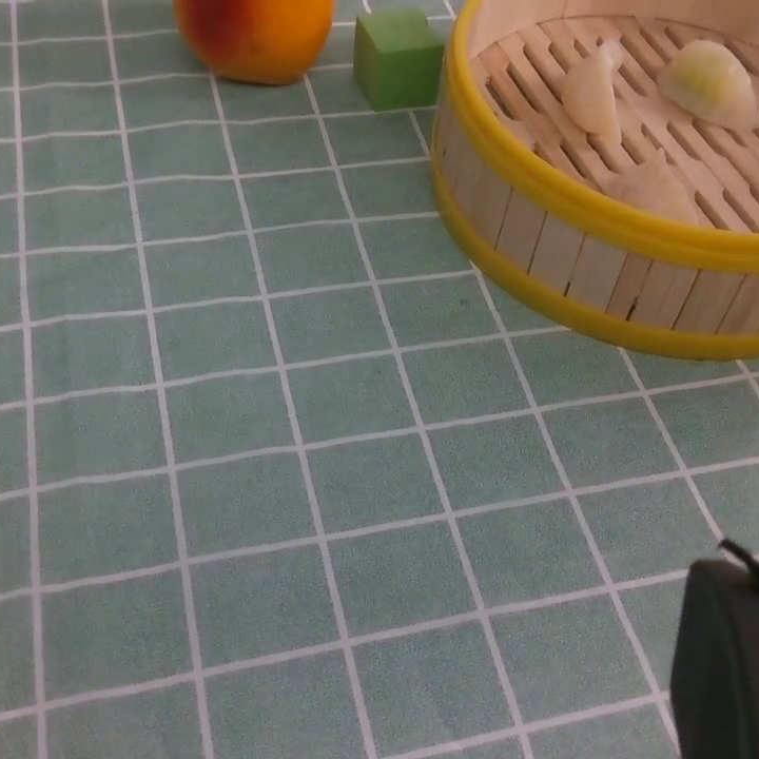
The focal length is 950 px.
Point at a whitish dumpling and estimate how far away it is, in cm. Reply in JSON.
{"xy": [704, 80], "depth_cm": 45.6}
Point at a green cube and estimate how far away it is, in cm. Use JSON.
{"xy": [400, 49], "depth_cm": 47.1}
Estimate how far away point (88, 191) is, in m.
0.440
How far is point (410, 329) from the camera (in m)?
0.404
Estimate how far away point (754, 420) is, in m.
0.388
